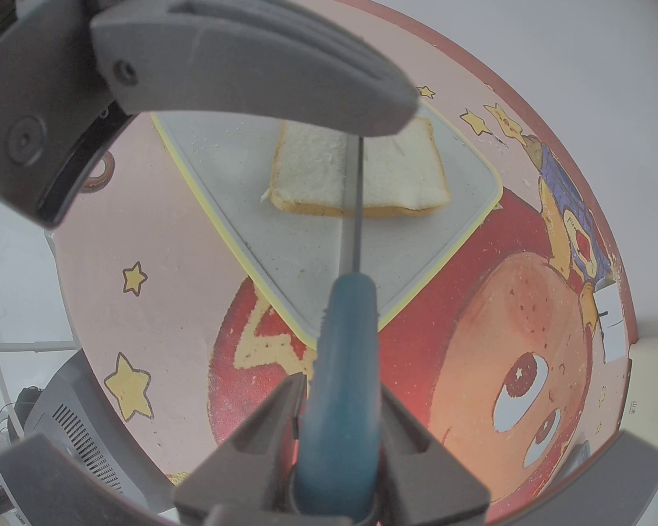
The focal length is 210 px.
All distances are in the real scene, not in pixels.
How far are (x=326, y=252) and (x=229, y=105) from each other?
84mm

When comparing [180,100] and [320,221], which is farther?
[320,221]

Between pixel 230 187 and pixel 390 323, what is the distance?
12.4 cm

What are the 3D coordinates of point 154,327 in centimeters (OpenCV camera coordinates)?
(-10.1, 3.6, 9.8)

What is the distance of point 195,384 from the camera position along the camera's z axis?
0.094 metres

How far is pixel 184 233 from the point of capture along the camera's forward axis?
0.366ft

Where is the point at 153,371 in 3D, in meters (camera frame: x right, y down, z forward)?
(-0.102, 0.062, 0.092)

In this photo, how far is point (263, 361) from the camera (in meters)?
0.101

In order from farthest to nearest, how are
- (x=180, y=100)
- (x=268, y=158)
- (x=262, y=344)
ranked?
(x=268, y=158), (x=262, y=344), (x=180, y=100)

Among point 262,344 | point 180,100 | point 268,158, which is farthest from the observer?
point 268,158

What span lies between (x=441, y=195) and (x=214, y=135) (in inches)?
6.22

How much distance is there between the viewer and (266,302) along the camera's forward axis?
0.354ft

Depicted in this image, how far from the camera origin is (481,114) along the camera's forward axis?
172mm

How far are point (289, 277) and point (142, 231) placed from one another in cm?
10.4

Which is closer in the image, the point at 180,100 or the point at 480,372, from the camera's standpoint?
the point at 180,100

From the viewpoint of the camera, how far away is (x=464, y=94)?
0.586 ft

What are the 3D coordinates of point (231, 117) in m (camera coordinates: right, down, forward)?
(-0.073, -0.109, 0.132)

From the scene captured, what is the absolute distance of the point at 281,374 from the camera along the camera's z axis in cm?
10.0

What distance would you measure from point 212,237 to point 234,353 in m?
0.066

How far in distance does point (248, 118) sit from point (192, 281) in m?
0.120

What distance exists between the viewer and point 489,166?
0.484 feet

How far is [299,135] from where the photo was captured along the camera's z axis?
11.7 centimetres

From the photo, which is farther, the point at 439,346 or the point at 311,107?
the point at 439,346
